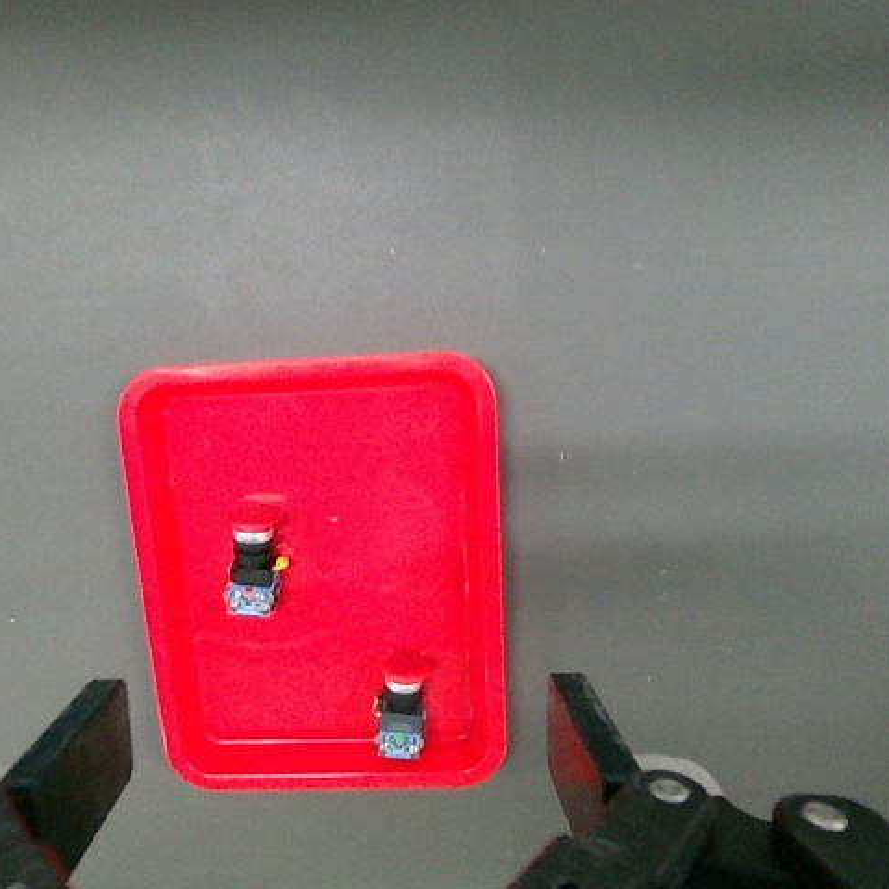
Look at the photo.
Where do I need to move, side to side and up and down, to be pointing at the red tray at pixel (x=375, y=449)?
(A) right by 0.0 in, then up by 1.3 in (B) right by 0.0 in, then down by 1.3 in
Answer: A
how far do the fingers have to go forward to get to the red tray
(A) 14.5 in (B) 10.1 in (C) 20.8 in
Answer: A
